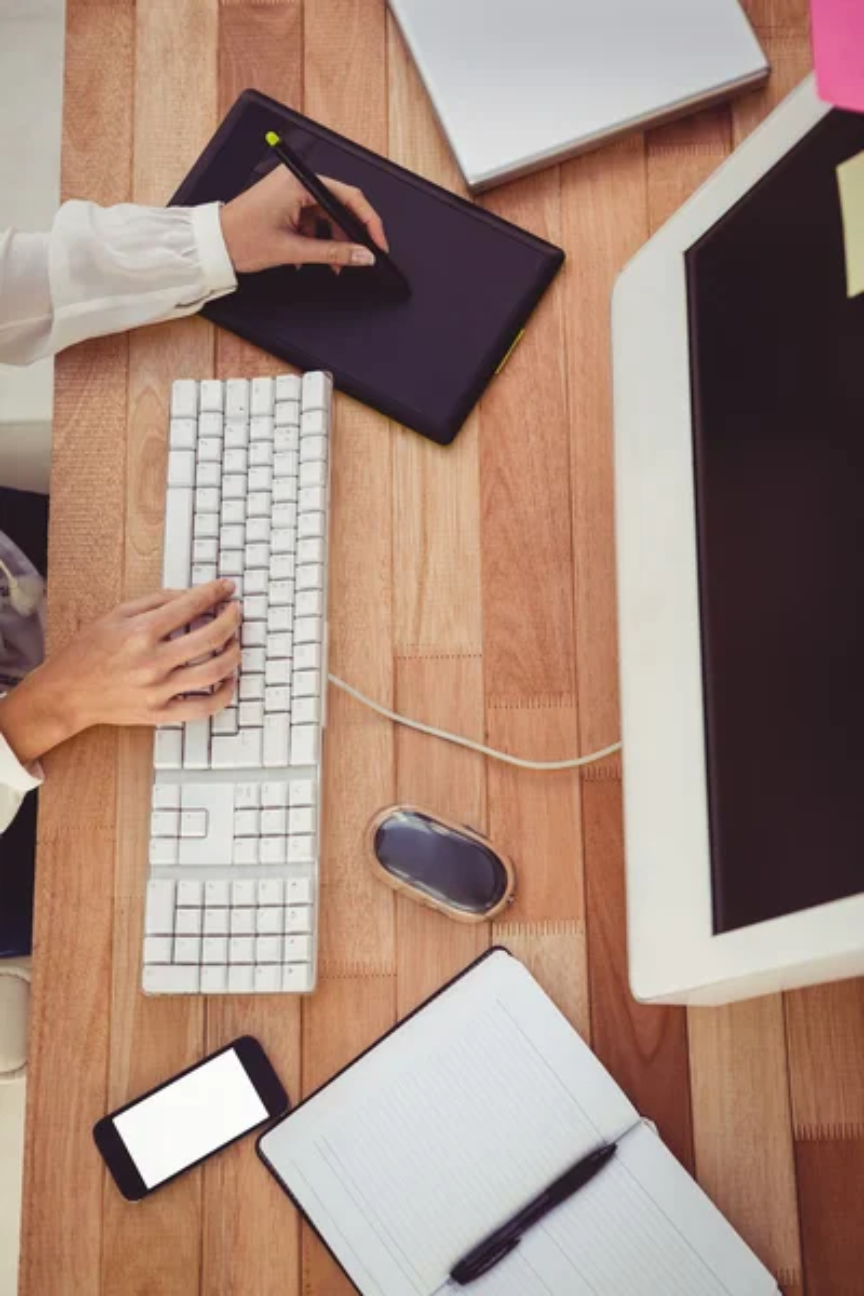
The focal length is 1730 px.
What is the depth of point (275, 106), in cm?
135.0
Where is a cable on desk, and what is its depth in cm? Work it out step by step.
Position in the image: (467, 741)
Edges: (331, 683), (612, 754)
Span in the image = √((612 - 331)² + (754 - 683)²) = 290 px
Actual span ≈ 20.6 cm
Distance from the camera = focal length × actual span / span in the image = 1730 × 20.6 / 290 = 122.9 cm
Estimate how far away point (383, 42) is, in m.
1.362
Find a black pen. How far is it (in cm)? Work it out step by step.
Position in the image: (528, 1217)
Edges: (454, 1281), (614, 1143)
Span in the image = √((614 - 454)² + (1281 - 1143)²) = 211 px
Actual span ≈ 13.8 cm
Distance from the camera = focal length × actual span / span in the image = 1730 × 13.8 / 211 = 113.1 cm
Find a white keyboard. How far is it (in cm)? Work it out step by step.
Position in the image: (273, 707)
Edges: (230, 992), (260, 379)
Span in the image = √((260 - 230)² + (992 - 379)²) = 614 px
Actual span ≈ 43.7 cm
Distance from the camera = focal length × actual span / span in the image = 1730 × 43.7 / 614 = 123.1 cm
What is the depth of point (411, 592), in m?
1.280
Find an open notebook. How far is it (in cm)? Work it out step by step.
Position in the image: (497, 1154)
Edges: (312, 1098), (770, 1275)
Span in the image = √((770 - 312)² + (1275 - 1098)²) = 491 px
Actual span ≈ 32.8 cm
Distance from the camera = focal length × actual span / span in the image = 1730 × 32.8 / 491 = 115.6 cm
